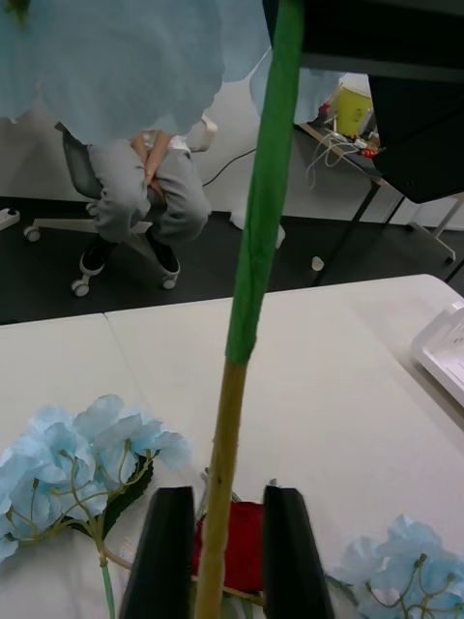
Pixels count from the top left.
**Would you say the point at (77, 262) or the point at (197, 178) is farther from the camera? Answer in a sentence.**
Given the point at (77, 262) and the point at (197, 178), the farther one from the lens is the point at (77, 262).

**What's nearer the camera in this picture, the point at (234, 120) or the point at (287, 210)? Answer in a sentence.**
Measured from the camera, the closer of the point at (234, 120) and the point at (287, 210) is the point at (234, 120).

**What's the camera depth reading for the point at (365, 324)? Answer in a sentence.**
The estimated depth of the point at (365, 324) from the camera is 2.3 feet.

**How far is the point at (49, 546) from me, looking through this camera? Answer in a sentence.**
The distance between the lens and the point at (49, 546) is 0.9 feet.

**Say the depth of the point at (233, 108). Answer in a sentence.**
The camera sees the point at (233, 108) at a depth of 6.5 feet.

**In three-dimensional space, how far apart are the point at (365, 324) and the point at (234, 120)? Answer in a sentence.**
In the real scene, the point at (365, 324) and the point at (234, 120) are separated by 5.6 feet, point to point.

